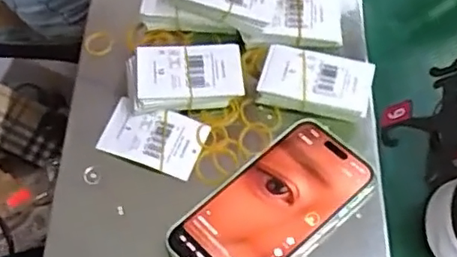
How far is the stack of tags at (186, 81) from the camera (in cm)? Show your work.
Endpoints: (128, 80), (243, 75)
Physical size: about 9.2 cm
Size in the image = sqrt((243 - 128)^2 + (80 - 75)^2) = 115 px
Focal length: about 580 px
Distance = focal length * physical size / size in the image = 580 * 9.2 / 115 = 46.4 cm
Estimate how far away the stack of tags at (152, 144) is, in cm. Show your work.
Endpoints: (108, 121), (200, 155)
Physical size: about 7.7 cm
Size in the image = sqrt((200 - 108)^2 + (155 - 121)^2) = 98 px
Distance = focal length * physical size / size in the image = 580 * 7.7 / 98 = 45.6 cm
